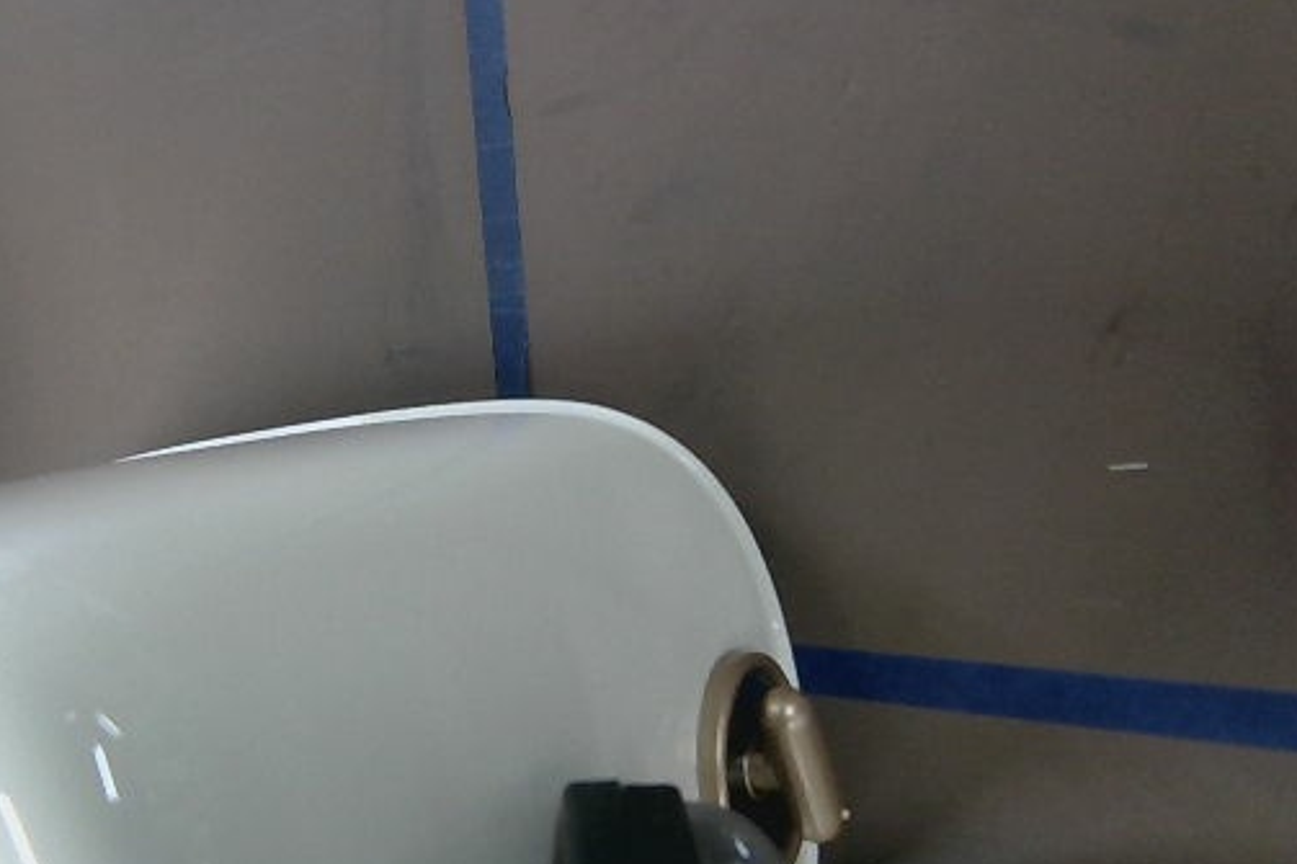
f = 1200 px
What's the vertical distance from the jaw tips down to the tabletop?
Approx. 93 mm.
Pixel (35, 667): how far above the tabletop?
Approx. 153 mm.
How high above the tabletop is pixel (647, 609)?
Approx. 52 mm.
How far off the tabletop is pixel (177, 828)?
Approx. 147 mm.
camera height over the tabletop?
Approx. 224 mm.
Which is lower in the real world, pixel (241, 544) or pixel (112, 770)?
Pixel (241, 544).
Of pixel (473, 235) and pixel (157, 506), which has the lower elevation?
Pixel (473, 235).
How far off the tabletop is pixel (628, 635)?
Approx. 61 mm.
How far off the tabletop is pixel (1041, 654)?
Approx. 0 mm.
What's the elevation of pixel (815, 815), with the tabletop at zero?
Approx. 38 mm.
